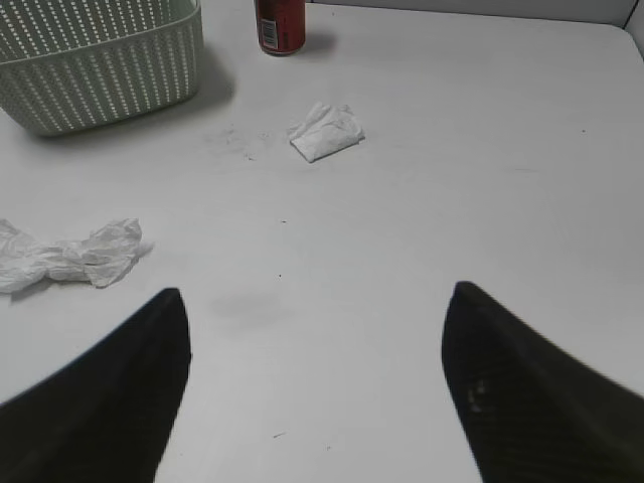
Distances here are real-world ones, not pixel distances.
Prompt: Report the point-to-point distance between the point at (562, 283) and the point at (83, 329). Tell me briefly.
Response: About 347 mm apart.

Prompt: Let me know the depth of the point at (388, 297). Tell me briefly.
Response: Roughly 363 mm from the viewpoint.

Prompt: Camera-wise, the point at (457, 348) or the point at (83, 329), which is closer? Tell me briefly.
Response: The point at (457, 348), I think.

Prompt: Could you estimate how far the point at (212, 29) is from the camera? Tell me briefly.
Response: It's about 591 mm away.

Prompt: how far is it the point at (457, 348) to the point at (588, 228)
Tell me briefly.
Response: Just about 341 mm.

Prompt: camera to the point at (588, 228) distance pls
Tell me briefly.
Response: Depth: 401 mm.

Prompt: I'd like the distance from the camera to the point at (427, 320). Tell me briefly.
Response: Approximately 351 mm.

